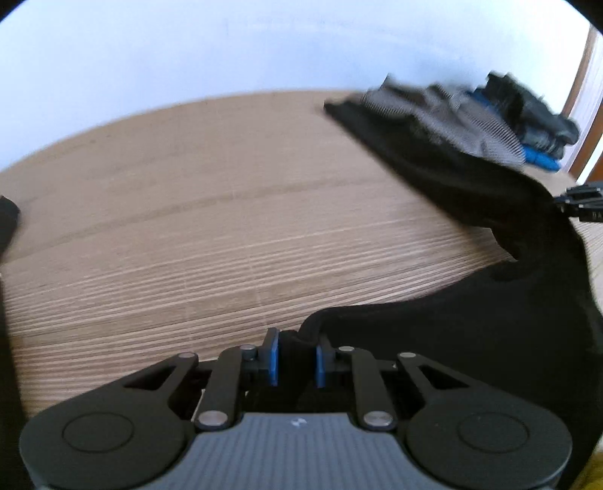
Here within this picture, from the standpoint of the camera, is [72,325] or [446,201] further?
[446,201]

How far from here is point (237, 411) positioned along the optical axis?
0.060 meters

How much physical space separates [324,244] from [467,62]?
2.213 ft

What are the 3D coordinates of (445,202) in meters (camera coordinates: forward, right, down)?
(0.328, 0.187, -0.057)

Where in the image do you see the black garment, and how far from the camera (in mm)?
(490, 328), 197 mm

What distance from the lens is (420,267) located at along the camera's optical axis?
267 mm

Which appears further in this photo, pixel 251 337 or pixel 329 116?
pixel 329 116

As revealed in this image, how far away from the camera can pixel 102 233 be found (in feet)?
0.865

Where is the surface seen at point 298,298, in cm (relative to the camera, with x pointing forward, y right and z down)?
(23.5, -0.3, 4.6)

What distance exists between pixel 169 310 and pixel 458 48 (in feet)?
2.590

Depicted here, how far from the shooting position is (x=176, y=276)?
239mm

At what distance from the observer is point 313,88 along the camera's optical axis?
0.522m

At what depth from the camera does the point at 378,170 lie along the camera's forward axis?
1.205ft

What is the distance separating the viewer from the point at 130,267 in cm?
24.0

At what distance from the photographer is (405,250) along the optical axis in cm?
27.8

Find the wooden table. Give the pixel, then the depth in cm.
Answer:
(196, 234), 27.2 cm

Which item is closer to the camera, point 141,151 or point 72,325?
point 72,325

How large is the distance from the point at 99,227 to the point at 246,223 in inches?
7.22

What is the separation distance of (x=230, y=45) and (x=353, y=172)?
0.331m

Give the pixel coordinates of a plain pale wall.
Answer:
(264,49)

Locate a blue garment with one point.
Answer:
(535, 154)
